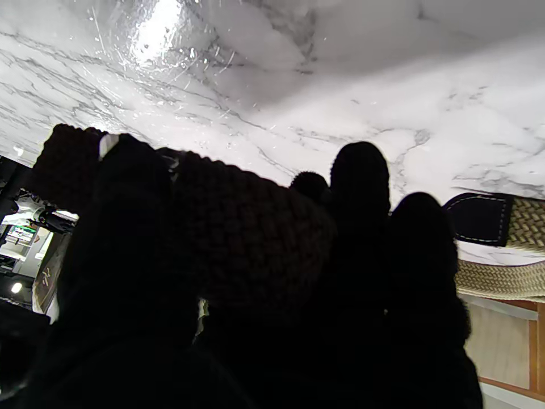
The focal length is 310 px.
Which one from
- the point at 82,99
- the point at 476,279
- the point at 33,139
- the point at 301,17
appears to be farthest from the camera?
the point at 33,139

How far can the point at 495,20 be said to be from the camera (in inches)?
4.01

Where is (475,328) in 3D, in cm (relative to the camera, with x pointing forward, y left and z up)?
(45.7, -30.8, -18.7)

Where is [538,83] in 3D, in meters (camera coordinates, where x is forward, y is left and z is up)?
(0.117, -0.101, 0.046)

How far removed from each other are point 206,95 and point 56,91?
16.7 centimetres

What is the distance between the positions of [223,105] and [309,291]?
150mm

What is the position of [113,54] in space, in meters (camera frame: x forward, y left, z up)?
(0.193, 0.097, 0.091)

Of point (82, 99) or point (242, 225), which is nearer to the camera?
point (242, 225)

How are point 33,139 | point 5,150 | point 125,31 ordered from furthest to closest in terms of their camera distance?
point 5,150 → point 33,139 → point 125,31

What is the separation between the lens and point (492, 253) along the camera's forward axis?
0.956ft

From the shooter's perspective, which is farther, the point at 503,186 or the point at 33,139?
the point at 33,139

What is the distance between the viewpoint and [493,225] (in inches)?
7.50

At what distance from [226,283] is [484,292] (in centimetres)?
32.7

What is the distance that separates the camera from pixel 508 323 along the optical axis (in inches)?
17.17

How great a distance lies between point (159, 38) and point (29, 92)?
21.5 centimetres

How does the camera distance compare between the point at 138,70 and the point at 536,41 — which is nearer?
the point at 536,41

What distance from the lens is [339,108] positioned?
6.67 inches

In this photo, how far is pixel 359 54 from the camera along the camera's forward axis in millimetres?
133

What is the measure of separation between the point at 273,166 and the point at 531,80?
0.598ft

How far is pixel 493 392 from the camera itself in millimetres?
405

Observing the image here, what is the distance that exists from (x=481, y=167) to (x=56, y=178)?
0.21m

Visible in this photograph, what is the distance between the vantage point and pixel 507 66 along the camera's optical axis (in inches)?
4.52

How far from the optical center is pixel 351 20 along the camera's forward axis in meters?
0.12
